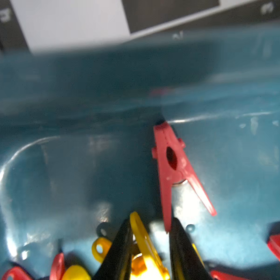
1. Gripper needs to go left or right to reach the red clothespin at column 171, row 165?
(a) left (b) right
(b) right
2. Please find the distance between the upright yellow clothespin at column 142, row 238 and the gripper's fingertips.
1.0 centimetres
